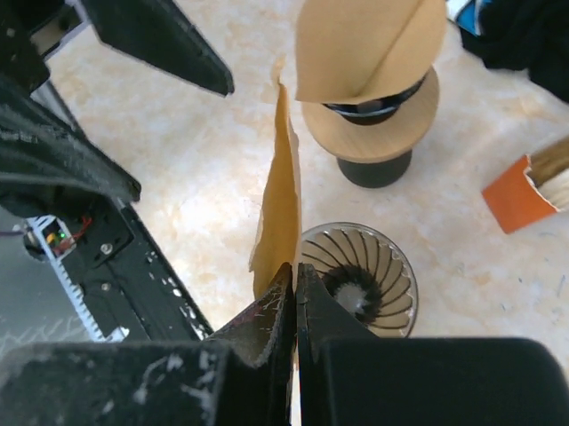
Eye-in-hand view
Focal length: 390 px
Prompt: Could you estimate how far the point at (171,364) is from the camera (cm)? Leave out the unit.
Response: 3.3

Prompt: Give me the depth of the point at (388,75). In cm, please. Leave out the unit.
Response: 28.9

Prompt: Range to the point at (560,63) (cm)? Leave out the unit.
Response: 40.6

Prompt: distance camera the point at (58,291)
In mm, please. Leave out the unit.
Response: 534

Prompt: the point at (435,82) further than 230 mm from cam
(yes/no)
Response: yes

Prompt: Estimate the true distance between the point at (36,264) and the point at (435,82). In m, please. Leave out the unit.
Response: 0.561

